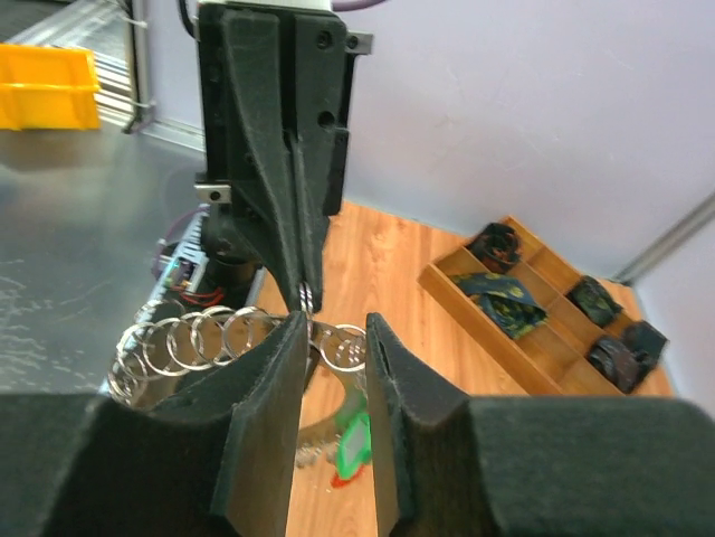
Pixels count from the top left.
Q: Measure how far the spot at pixel 670,194 and the spot at pixel 337,119 are from each other. In cm, please. Number only.
A: 83.6
Q: ok so the spot at pixel 337,119 and the spot at pixel 670,194, which one is further away from the camera in this shot
A: spot at pixel 670,194
Q: distance from camera to the spot at pixel 566,160, in cm? Number only.
A: 76.1
Q: Tell me how far into the scene the spot at pixel 641,138 sits, measured from the camera. In cm, please. Number only.
A: 71.7
Q: How far away does the spot at pixel 450,270 sit from the point where this was shot, in cm? Number only.
A: 73.7
Q: For this photo, is the spot at pixel 654,82 or the spot at pixel 617,188 closer to the camera?
A: spot at pixel 654,82
